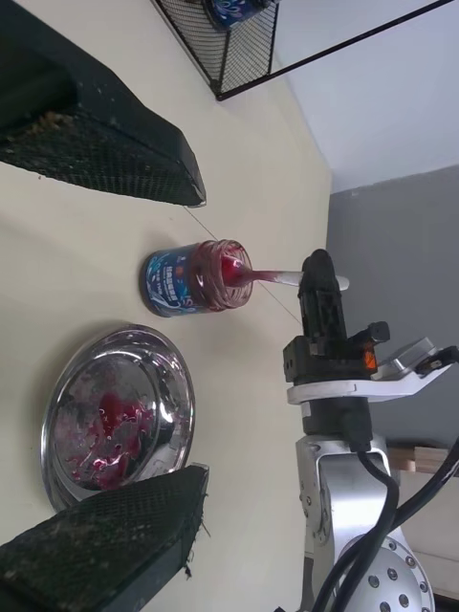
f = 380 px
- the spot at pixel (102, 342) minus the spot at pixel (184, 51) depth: -145 mm
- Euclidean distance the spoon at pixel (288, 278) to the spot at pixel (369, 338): 74 mm
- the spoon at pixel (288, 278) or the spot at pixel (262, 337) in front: the spoon at pixel (288, 278)
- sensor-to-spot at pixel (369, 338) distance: 231 mm
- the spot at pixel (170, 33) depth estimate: 378 mm
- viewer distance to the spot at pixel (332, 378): 244 mm
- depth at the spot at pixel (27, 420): 223 mm
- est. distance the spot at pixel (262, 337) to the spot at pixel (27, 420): 322 mm
